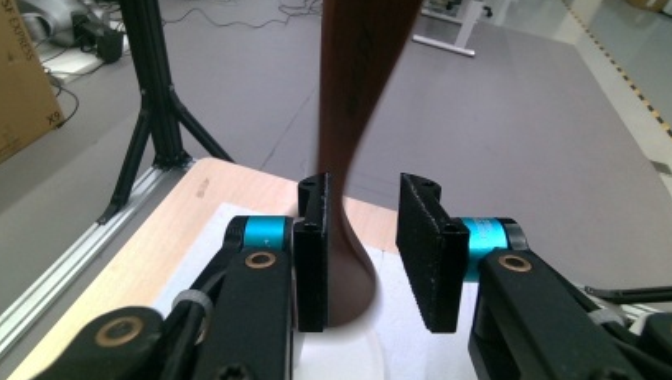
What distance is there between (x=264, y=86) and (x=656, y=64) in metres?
3.472

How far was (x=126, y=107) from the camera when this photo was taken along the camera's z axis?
158.4cm

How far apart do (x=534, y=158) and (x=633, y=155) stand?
696mm

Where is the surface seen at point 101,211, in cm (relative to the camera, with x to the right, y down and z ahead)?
(-78.6, 7.2, 117.8)

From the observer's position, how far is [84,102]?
5.113ft

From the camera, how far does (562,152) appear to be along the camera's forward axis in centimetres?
190.2

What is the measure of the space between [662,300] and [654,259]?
0.372m

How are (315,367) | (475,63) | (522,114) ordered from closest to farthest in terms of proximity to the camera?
(315,367) → (522,114) → (475,63)

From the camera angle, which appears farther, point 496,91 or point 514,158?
point 496,91

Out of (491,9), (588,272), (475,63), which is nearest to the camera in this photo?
(588,272)

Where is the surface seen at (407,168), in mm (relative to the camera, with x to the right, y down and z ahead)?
(316, -95, 1591)

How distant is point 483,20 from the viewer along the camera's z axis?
329.9 cm

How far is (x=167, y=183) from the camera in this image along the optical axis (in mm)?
1317

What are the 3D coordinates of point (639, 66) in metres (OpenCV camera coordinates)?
(2.585, -1.052, 3.050)

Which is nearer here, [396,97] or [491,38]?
[396,97]

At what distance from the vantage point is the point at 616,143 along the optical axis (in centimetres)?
207.1

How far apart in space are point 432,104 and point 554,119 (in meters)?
0.785

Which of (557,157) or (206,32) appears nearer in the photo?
(557,157)

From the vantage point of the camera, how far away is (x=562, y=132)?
6.736 feet

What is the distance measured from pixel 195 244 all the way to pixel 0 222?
3.488 ft

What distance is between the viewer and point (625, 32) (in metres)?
3.750

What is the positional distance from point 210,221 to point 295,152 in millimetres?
1035

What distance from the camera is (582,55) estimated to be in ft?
10.044
